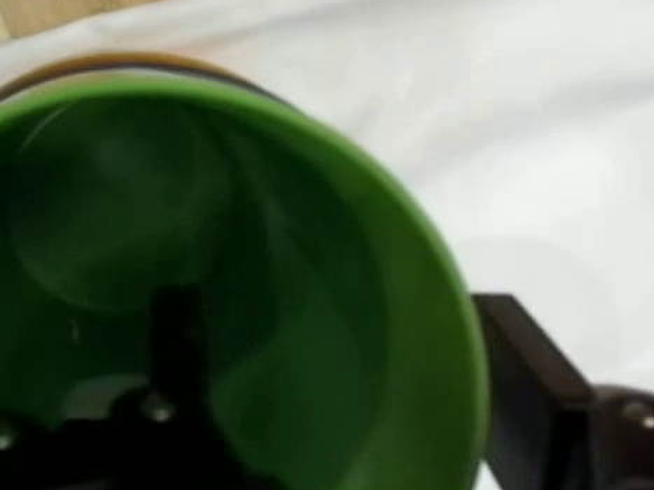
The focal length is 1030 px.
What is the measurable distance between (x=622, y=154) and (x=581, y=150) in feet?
0.045

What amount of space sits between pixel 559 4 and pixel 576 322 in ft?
0.352

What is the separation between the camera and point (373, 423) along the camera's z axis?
0.173m

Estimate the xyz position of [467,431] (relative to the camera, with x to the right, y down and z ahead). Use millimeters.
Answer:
(19, 26, 149)

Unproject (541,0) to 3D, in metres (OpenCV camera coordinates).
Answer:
(0.065, -0.076, 0.337)

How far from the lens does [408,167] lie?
0.344 m

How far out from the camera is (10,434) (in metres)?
0.112

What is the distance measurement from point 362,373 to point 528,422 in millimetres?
38

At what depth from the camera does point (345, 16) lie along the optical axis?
1.072ft

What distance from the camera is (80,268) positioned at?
26.5 cm

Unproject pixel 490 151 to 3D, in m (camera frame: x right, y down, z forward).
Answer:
(0.052, -0.030, 0.348)

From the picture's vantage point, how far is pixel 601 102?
34.9cm

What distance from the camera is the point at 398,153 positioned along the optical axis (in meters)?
0.342

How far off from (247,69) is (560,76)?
10.1 centimetres

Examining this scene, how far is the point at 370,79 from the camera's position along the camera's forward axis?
1.093 ft

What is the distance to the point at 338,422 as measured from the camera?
18.2 cm
